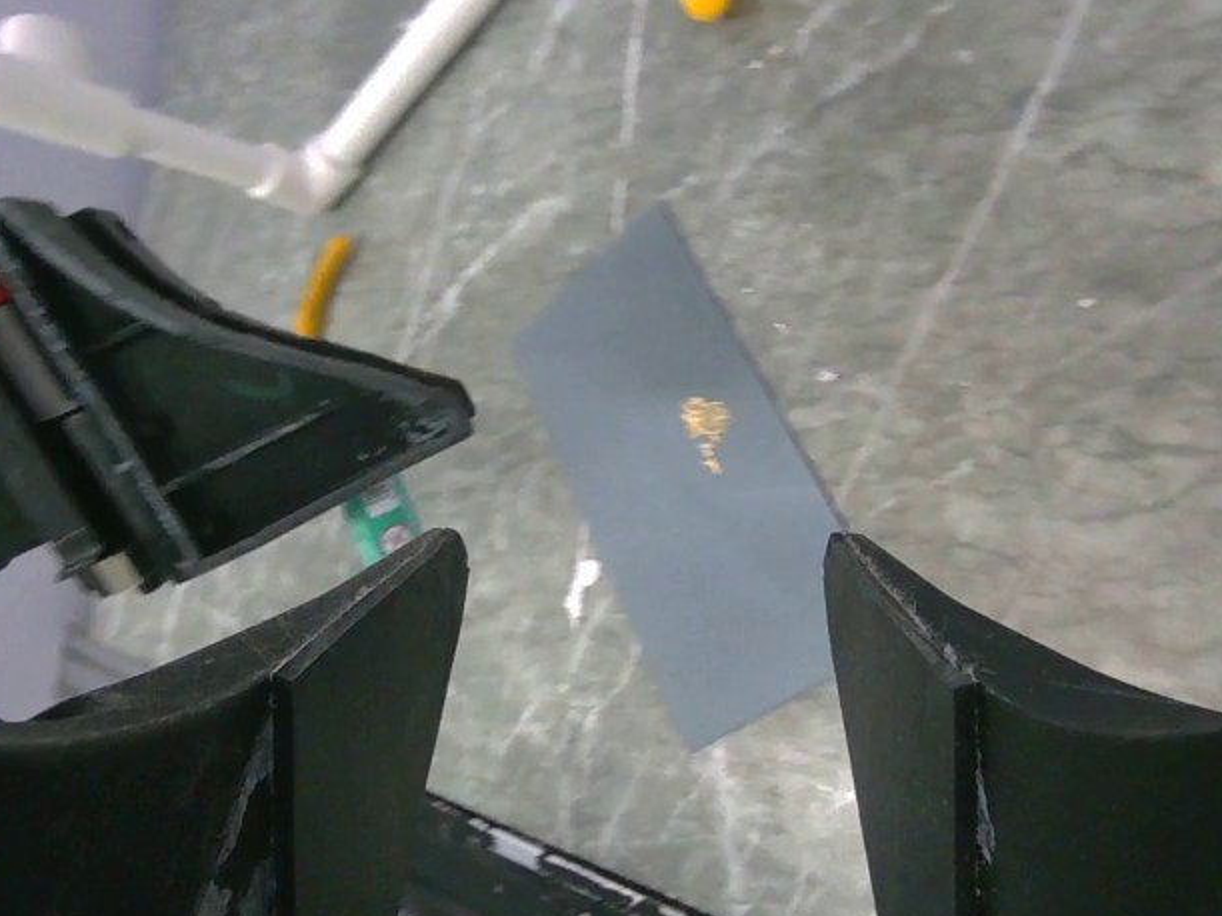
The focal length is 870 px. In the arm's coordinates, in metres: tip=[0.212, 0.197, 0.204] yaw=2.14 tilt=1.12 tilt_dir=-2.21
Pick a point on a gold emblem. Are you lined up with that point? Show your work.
Gold emblem: pixel (703, 411)
Going straight down, the gripper lands at: (989, 555)
Offset right in the image ≈ -0.119 m
Offset up in the image ≈ 0.062 m
Image right, in the arm's axes = (cos(yaw), sin(yaw)) = (cos(2.14), sin(2.14)) = (-0.539, 0.842)
Image up, in the arm's axes = (-sin(yaw), cos(yaw)) = (-0.842, -0.539)
Move = offset right × image right + offset up × image up = -0.119 × (-0.539, 0.842) + 0.062 × (-0.842, -0.539) = (0.012, -0.134) m
New position = tip + move = (0.212, 0.197) + (0.012, -0.134) = (0.224, 0.063) m
Distance to move = √(0.012² + (-0.134)²) = 0.135 m
Lined up (within 0.02 m)? 0.135 ≥ 0.02, so no
